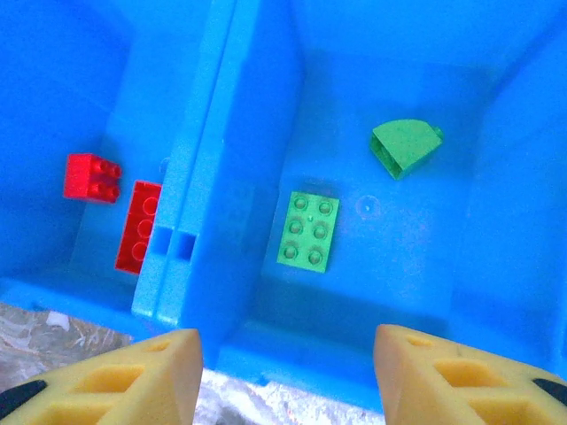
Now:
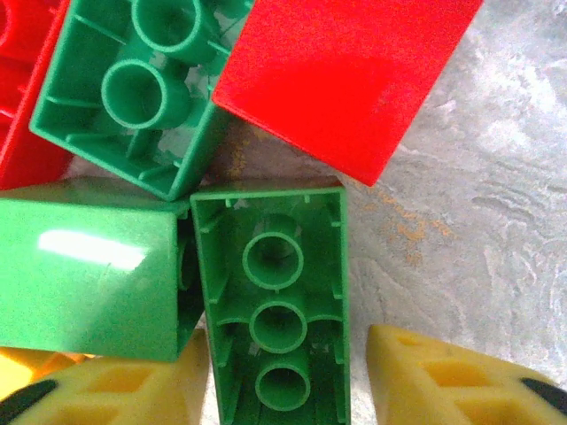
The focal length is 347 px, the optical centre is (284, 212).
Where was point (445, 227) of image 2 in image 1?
out of view
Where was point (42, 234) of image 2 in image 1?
out of view
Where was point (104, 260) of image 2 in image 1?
out of view
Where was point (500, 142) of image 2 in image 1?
out of view
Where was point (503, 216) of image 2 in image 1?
out of view
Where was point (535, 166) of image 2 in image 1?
out of view
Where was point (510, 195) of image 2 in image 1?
out of view
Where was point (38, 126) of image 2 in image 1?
out of view
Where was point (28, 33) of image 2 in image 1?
out of view
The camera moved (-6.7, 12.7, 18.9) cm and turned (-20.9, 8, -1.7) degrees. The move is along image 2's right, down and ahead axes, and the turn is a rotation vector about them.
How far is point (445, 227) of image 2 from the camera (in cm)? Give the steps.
Same point in image 1: out of view, so can't triangulate
Depth by eye ≈ 9.2 cm
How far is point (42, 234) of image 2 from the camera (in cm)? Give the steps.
Same point in image 1: out of view, so can't triangulate
Depth by eye ≈ 6.4 cm
